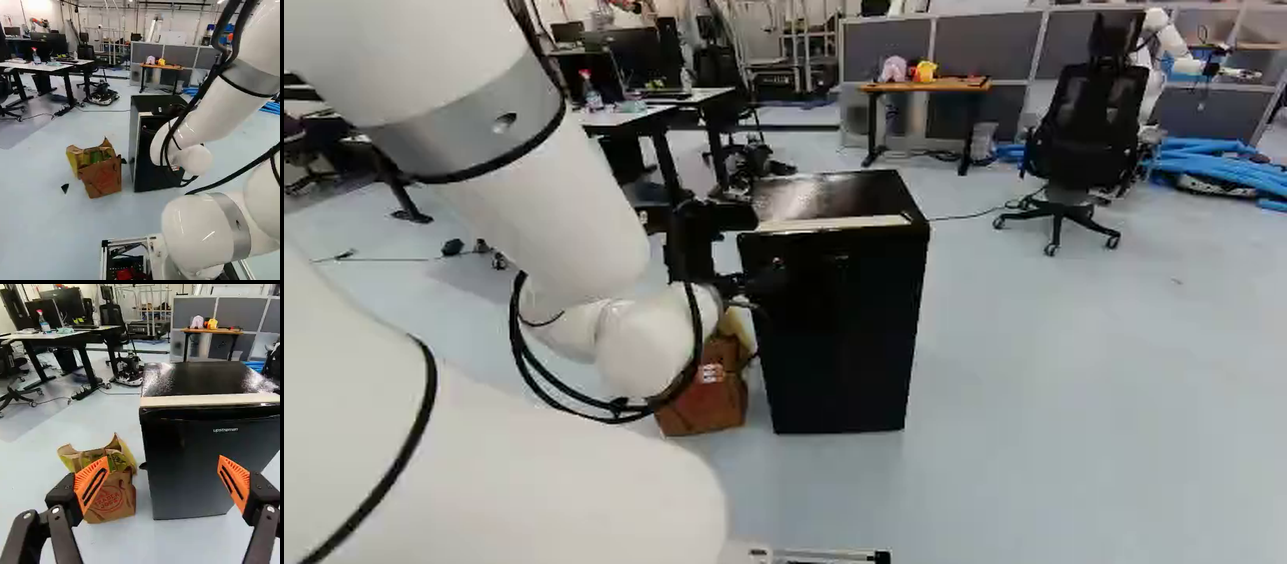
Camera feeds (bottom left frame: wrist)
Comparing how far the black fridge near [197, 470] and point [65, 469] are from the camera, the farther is point [65, 469].
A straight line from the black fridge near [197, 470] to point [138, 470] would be 697 millimetres long.
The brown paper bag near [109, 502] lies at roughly 789 millimetres from the camera.
